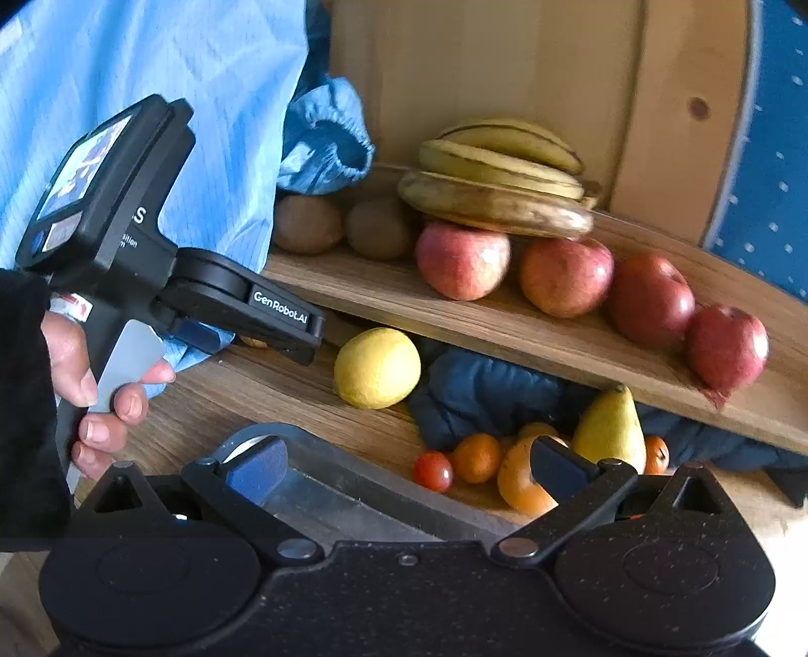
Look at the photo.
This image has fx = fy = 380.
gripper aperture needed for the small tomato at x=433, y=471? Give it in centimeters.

2.4

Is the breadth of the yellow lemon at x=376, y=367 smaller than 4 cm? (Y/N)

N

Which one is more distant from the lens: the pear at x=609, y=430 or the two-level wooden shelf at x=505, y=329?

two-level wooden shelf

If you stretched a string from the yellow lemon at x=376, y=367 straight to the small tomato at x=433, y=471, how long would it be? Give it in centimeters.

7.7

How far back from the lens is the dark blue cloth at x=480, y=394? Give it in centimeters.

24.1

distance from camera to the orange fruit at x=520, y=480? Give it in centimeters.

19.3

